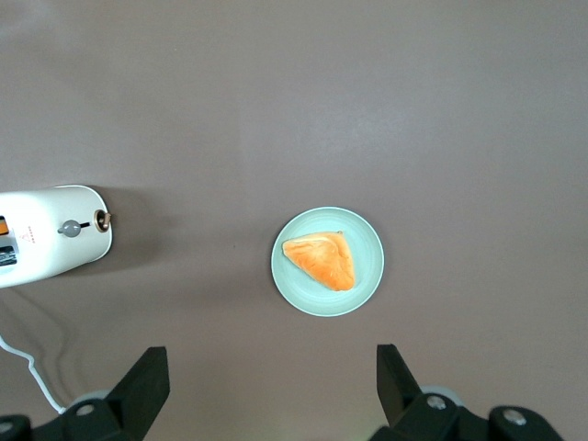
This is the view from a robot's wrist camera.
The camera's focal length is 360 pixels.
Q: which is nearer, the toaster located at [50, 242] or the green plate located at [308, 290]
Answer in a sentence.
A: The toaster is closer to the camera.
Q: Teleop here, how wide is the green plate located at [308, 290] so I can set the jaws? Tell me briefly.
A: Probably around 200 millimetres.
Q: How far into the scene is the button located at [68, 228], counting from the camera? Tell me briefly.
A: Approximately 489 millimetres.
